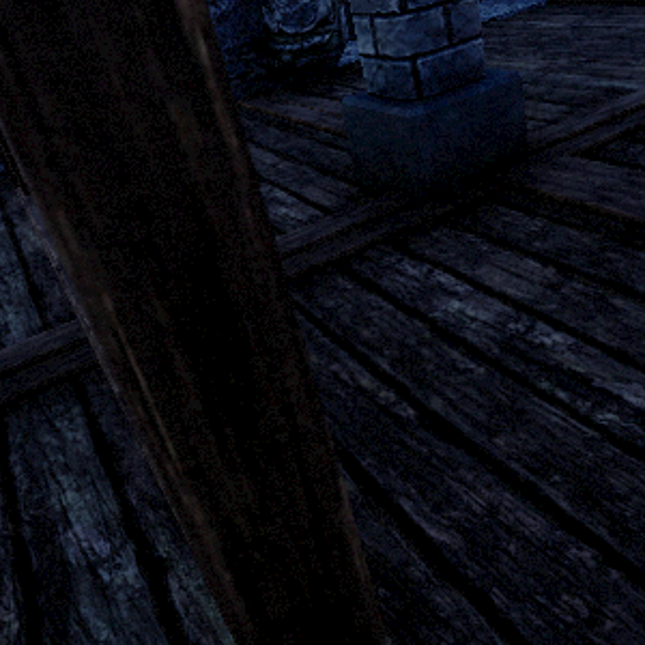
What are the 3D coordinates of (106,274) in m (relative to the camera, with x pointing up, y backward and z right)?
(0.04, -0.51, -0.15)

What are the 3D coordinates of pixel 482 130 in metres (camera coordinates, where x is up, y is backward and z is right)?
(0.74, -2.58, 0.62)

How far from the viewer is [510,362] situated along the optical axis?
169 cm

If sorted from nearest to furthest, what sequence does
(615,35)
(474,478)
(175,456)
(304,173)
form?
(175,456) → (474,478) → (304,173) → (615,35)

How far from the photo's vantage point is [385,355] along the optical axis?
1837mm

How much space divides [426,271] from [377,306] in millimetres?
234

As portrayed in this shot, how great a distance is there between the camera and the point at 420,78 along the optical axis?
97.7 inches

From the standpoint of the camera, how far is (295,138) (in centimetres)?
387

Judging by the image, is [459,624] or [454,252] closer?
[459,624]

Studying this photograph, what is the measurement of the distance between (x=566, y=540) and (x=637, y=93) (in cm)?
263

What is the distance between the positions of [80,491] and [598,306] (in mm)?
1384

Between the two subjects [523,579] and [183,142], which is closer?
[183,142]

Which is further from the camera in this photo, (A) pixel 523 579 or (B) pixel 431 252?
(B) pixel 431 252

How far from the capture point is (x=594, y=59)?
3.98 meters

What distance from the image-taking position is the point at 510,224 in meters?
2.35

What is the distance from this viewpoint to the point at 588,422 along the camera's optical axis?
1463 mm

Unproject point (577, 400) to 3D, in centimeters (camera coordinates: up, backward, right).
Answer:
(-17, -151, 57)

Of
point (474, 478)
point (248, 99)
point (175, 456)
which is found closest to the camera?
point (175, 456)

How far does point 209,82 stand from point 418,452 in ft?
3.73

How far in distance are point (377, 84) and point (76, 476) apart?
1809 mm

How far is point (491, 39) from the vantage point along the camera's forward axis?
5106 mm

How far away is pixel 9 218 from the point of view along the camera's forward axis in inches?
147

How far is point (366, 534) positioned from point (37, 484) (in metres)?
0.86
